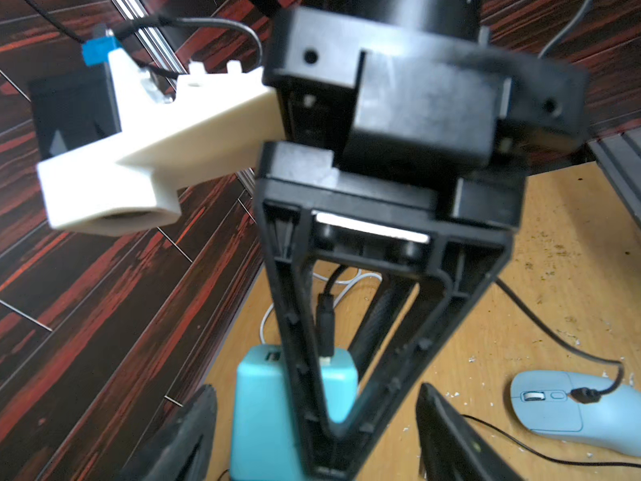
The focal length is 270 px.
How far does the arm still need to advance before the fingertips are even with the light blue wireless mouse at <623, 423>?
Around 3.1 inches
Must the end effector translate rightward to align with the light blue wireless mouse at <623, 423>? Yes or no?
Yes
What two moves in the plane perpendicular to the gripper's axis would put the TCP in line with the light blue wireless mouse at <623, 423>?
10.6 inches to the right, 5.8 inches down
